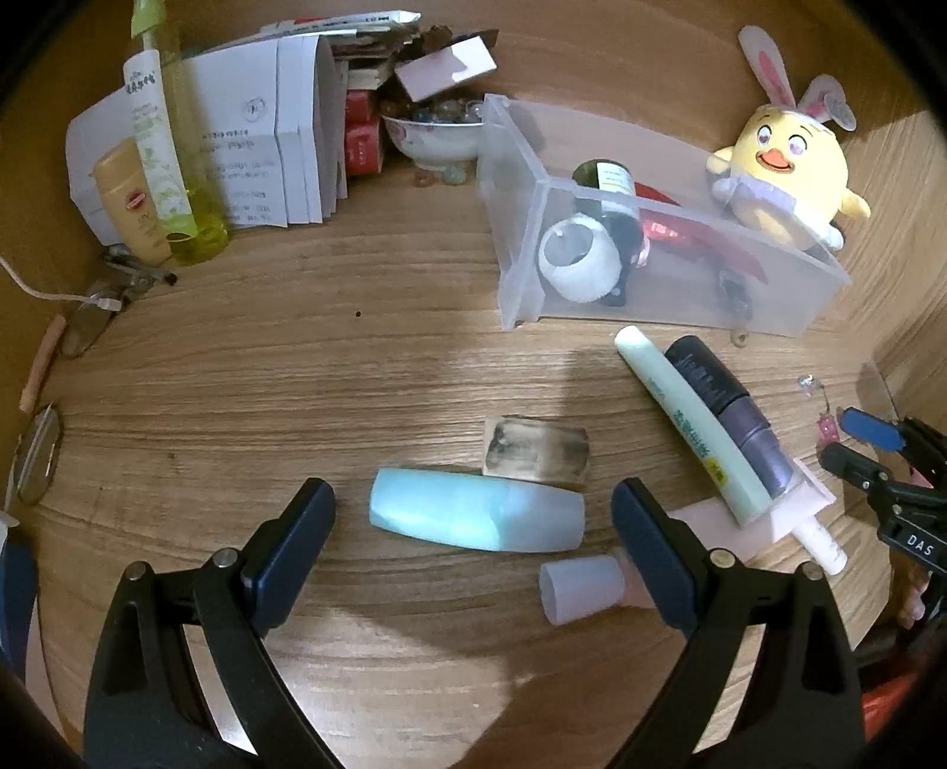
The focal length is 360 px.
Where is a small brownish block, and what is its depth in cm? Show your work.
Position in the image: (536, 453)
Opposite edges: (483, 442), (588, 459)
Apparent size = sqrt((588 - 483)^2 + (459 - 442)^2) = 106 px
Actual size: about 3.9 cm
Depth = focal length * actual size / apparent size = 360 * 3.9 / 106 = 13.2 cm
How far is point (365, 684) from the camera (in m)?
0.083
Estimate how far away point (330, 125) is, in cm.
17.4
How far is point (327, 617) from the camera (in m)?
0.095
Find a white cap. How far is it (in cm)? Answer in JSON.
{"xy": [583, 589], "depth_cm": 9.1}
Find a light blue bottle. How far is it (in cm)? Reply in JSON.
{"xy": [474, 518], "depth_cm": 10.7}
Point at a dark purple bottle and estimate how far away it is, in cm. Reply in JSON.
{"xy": [731, 409], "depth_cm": 11.9}
